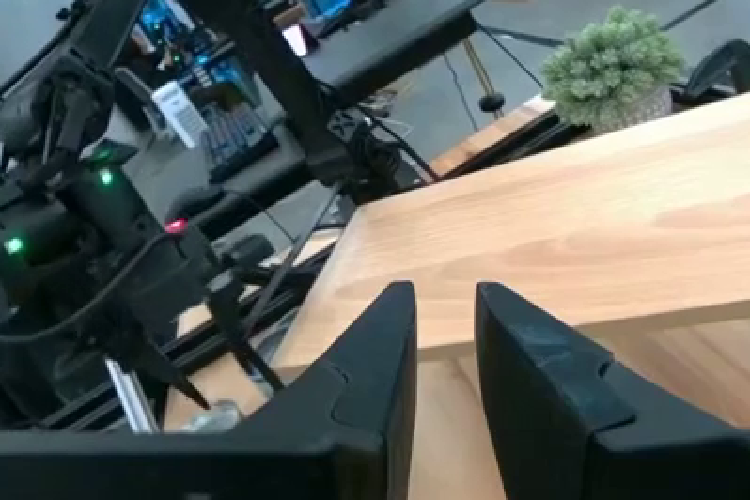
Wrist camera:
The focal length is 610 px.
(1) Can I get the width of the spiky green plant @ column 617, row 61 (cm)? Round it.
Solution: Somewhere near 14 centimetres.
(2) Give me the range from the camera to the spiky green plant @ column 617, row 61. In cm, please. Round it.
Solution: I'd estimate 65 centimetres.
